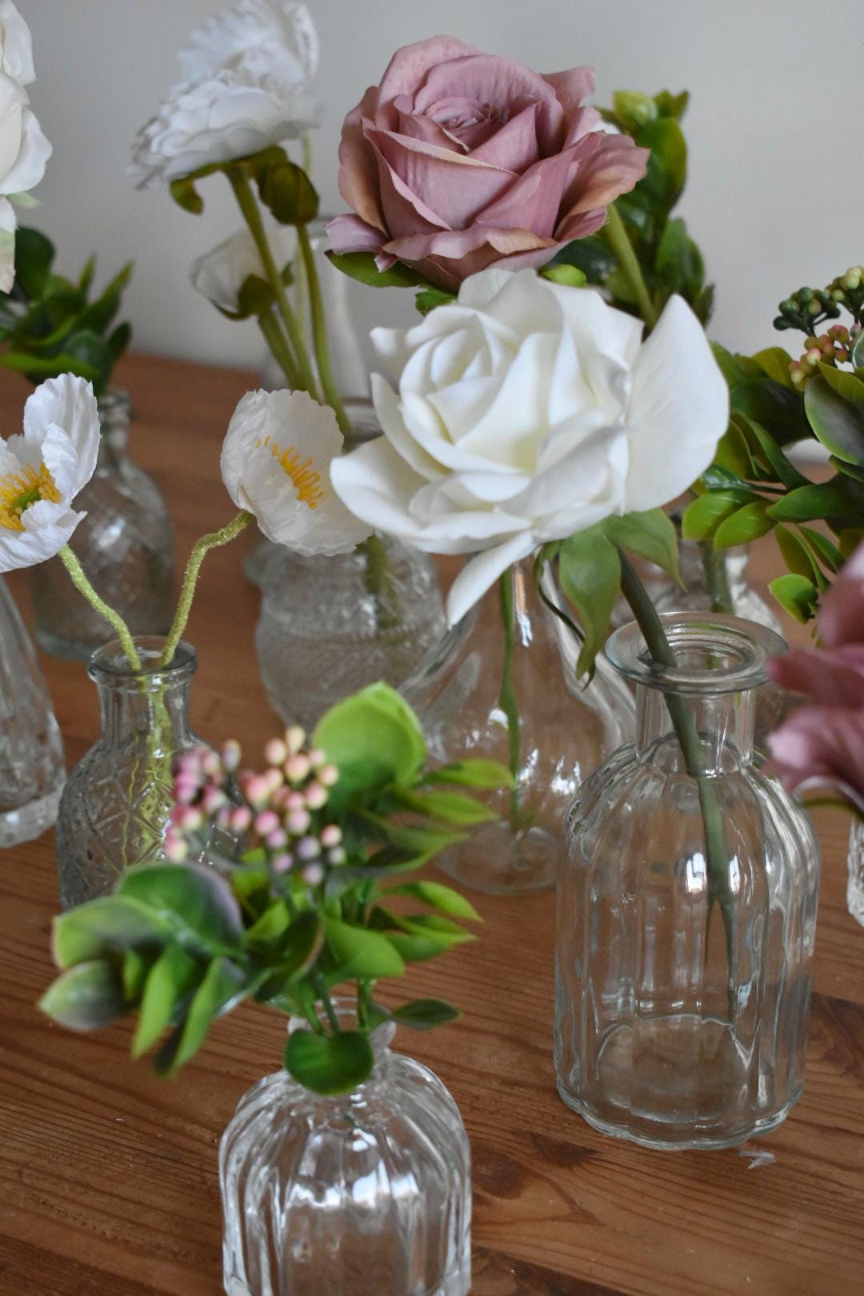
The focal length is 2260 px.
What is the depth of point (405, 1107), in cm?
51.2
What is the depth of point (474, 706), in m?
0.674
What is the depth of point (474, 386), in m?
0.468
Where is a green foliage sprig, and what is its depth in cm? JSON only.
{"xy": [286, 894], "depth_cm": 45.4}
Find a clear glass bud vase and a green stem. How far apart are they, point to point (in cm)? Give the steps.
Clear glass bud vase: pixel (684, 909), depth ~ 56.0 cm
Green stem: pixel (688, 748), depth ~ 54.4 cm
Gap in the image plane ~ 4.1 cm
Depth gap = 56.0 - 54.4 = 1.6 cm
Total distance = sqrt(gap in the image plane**2 + depth gap**2) = sqrt(4.1**2 + 1.6**2) = 4.4 cm
